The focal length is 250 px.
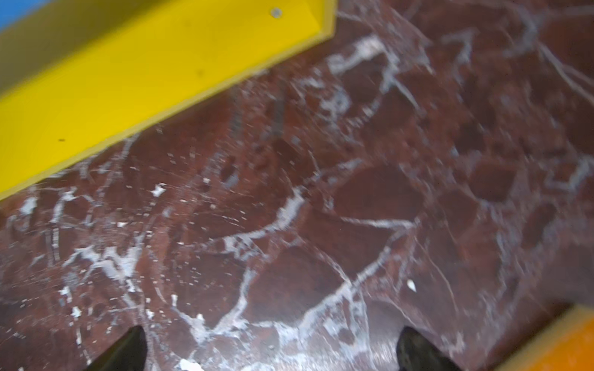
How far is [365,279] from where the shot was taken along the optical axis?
0.716 feet

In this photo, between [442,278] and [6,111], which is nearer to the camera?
[442,278]

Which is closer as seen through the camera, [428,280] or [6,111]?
[428,280]

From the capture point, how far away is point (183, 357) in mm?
217

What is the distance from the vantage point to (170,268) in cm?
22.8

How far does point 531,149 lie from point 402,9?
154mm

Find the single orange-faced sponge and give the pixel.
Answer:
(572, 364)

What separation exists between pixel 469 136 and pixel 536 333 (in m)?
0.147

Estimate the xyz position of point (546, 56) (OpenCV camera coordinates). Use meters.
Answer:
(0.200, -0.098, 0.235)

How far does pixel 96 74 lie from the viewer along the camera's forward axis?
0.247 m

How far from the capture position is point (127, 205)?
239mm

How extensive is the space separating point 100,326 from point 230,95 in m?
0.249

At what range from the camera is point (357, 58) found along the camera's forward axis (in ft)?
0.802

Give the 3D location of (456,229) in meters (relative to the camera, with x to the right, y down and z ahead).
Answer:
(0.127, 0.034, 0.220)

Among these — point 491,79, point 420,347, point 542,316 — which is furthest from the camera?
point 491,79

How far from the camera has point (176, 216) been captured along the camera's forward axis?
9.24 inches

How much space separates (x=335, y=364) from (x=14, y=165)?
37.3 cm

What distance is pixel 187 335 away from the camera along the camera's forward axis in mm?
219
